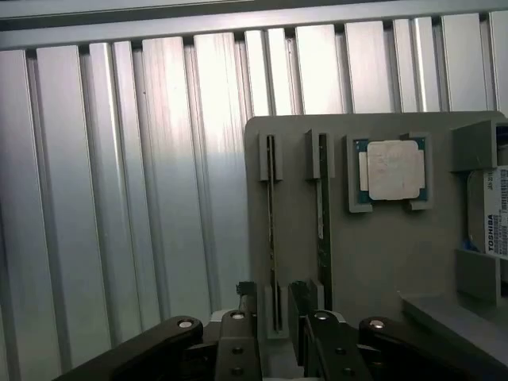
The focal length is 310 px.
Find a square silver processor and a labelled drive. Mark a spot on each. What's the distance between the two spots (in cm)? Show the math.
Square silver processor: at (395, 168), depth ≈ 22.7 cm
Labelled drive: at (496, 214), depth ≈ 20.9 cm
Offset in the image plane ≈ 6.9 cm
Depth offset = 22.7 − 20.9 = 1.8 cm
Distance = √(offset in the image plane² + depth offset²) = √(6.9² + 1.8²) = 7.1 cm
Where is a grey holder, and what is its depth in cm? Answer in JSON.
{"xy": [381, 254], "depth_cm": 24.0}
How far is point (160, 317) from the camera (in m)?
0.239
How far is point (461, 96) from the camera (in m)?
0.250
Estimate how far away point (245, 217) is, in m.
0.240
